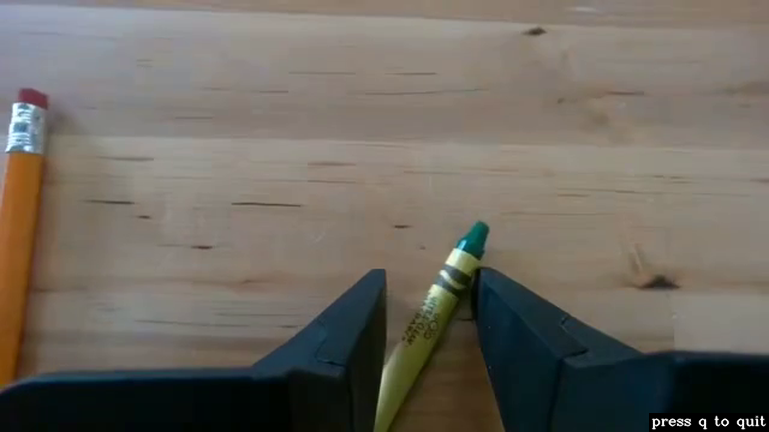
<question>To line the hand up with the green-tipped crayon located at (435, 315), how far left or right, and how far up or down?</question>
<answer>0.1 cm right and 0.4 cm down, then it's aligned.</answer>
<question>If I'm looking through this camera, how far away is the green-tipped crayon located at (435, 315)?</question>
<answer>Depth: 10.2 cm.</answer>
